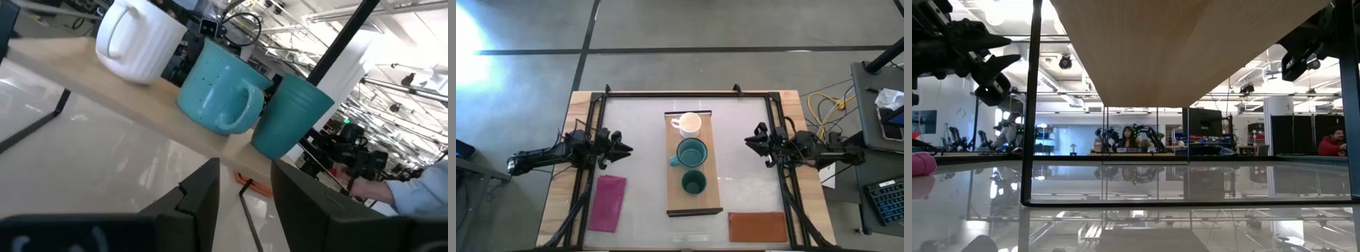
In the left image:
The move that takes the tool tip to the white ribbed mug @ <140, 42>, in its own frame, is 10.8 cm left, 6.0 cm up and 17.8 cm forward.
